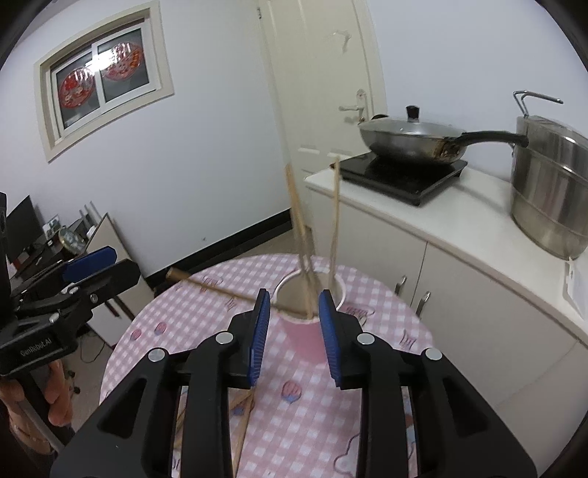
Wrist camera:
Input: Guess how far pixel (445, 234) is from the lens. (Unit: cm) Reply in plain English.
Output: Pixel (445, 234) sits 33.5 cm from the camera.
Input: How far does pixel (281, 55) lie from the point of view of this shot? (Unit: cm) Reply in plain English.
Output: The camera is separated from pixel (281, 55) by 108.7 cm.
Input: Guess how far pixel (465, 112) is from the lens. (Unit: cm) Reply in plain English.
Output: The camera sees pixel (465, 112) at a depth of 48.9 cm.
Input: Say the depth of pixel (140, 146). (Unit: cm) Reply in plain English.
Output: In this image, the depth of pixel (140, 146) is roughly 114.0 cm.
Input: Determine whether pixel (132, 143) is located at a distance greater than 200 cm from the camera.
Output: No
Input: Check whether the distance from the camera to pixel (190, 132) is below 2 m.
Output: Yes
